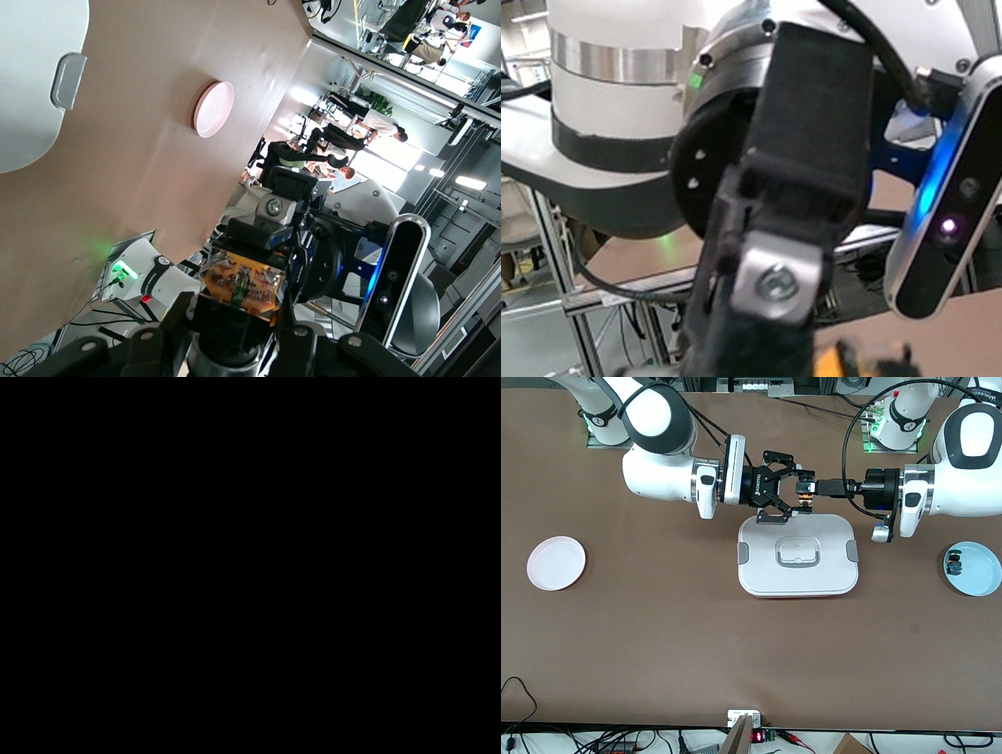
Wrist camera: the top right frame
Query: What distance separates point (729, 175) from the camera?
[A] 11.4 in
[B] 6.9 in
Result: B
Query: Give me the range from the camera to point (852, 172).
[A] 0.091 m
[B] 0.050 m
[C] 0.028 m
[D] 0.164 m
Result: D
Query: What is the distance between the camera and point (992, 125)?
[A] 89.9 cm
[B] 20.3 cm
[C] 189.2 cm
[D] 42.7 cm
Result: B
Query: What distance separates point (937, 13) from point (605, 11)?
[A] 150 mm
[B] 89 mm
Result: A
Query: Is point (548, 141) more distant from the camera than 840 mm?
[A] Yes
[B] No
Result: B
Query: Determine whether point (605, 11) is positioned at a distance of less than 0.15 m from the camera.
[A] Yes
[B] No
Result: B
